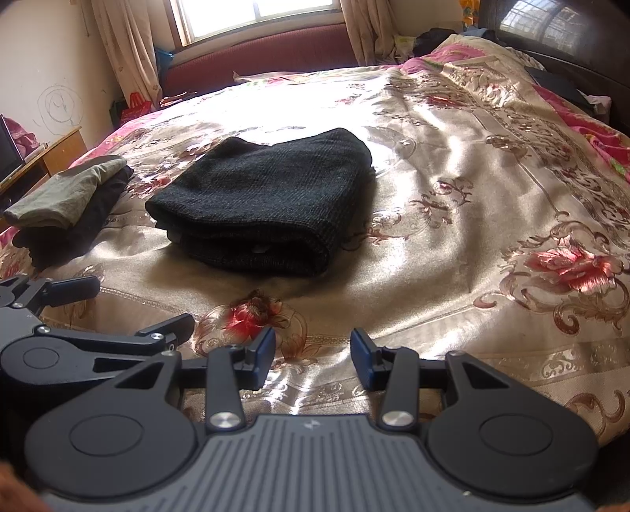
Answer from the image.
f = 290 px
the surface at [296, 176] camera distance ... 0.318 m
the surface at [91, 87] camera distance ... 1.715 m
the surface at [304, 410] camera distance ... 0.156 m
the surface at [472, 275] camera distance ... 0.219 m
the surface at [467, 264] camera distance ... 0.228 m
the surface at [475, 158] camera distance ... 0.361 m
